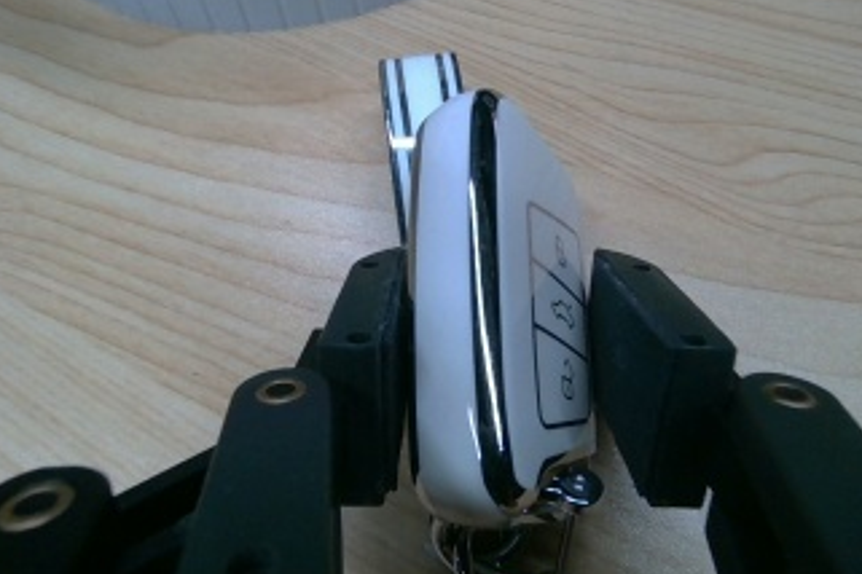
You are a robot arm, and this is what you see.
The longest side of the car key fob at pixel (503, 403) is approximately 6cm.
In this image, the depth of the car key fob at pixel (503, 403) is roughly 7cm.
